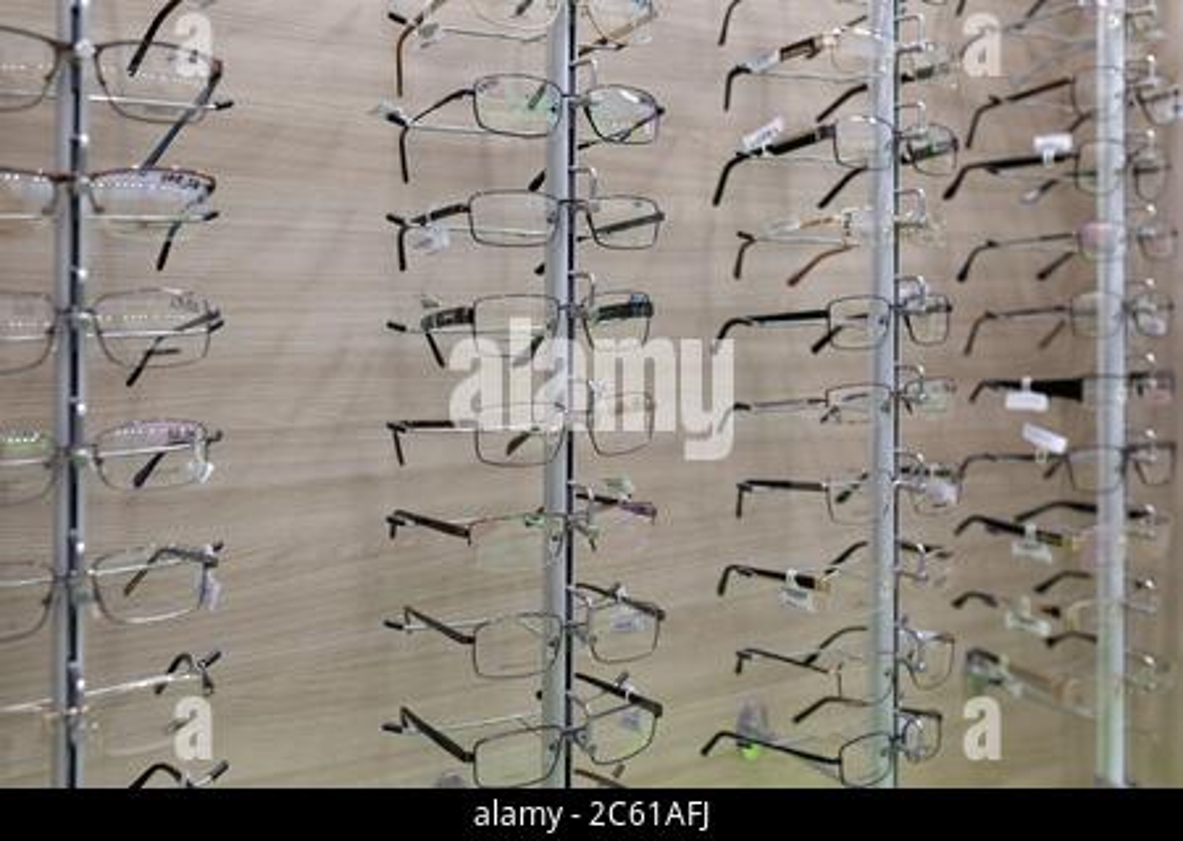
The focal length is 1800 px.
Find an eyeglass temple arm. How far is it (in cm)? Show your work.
Position in the image: (768, 745)
Endpoints: (711, 739), (839, 760)
Apparent size = sqrt((839 - 711)^2 + (760 - 739)^2) = 130 px
True size ≈ 8.2 cm
Depth = focal length * true size / apparent size = 1800 * 8.2 / 130 = 113.5 cm
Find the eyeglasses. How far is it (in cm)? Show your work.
Position in the image: (540, 745)
Endpoints: (387, 731), (661, 716)
Apparent size = sqrt((661 - 387)^2 + (731 - 716)^2) = 274 px
True size ≈ 15.5 cm
Depth = focal length * true size / apparent size = 1800 * 15.5 / 274 = 101.8 cm
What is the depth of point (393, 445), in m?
1.042
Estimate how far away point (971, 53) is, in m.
1.244
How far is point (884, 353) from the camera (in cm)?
111.2
